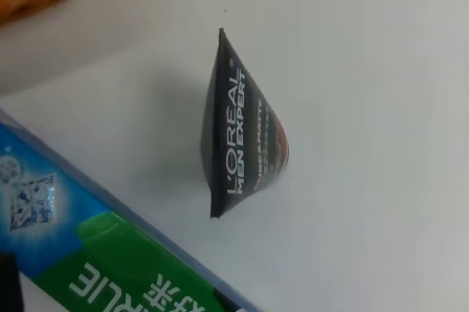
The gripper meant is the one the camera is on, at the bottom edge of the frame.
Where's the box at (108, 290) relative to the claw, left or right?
Left.

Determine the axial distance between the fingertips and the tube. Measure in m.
0.158 metres.

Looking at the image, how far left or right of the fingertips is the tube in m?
Left 0.009 metres.

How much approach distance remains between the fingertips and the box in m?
0.182 metres.

